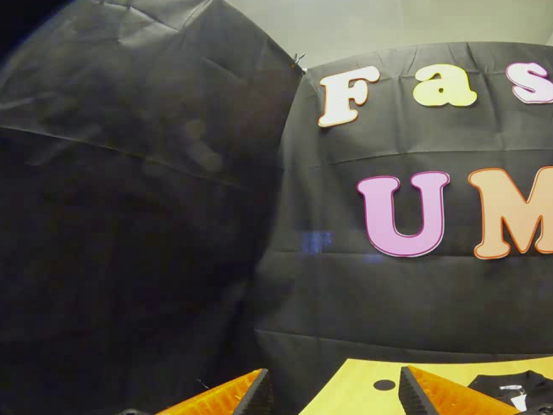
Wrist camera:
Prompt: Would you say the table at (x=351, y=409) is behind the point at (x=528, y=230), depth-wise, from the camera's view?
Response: Nope

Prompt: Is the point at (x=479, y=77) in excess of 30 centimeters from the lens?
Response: Yep

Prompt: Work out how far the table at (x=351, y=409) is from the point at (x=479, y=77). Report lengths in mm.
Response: Somewhere around 1195 millimeters.

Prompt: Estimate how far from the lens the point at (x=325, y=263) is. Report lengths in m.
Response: Approximately 0.897 meters.

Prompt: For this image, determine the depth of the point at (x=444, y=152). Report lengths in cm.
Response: It's about 71.5 centimeters away.

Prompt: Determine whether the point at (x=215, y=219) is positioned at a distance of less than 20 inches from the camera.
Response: Nope

